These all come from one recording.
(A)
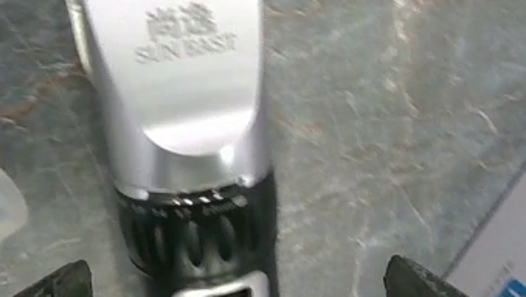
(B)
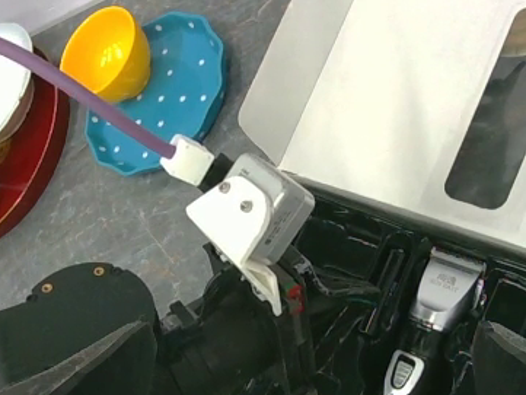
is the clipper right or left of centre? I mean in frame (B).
Right.

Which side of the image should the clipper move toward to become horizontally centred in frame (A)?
Right.

